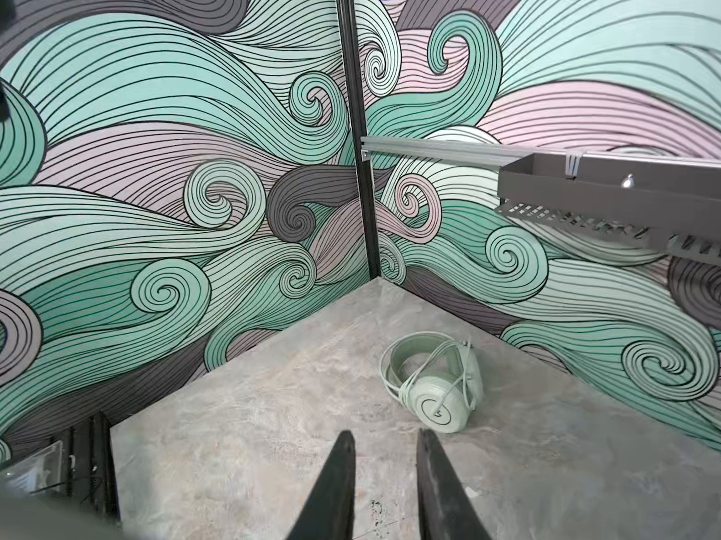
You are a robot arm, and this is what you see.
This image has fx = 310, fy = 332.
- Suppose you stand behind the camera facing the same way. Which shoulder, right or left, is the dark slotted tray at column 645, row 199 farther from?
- Left.
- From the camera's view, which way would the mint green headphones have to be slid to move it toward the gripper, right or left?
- Left.
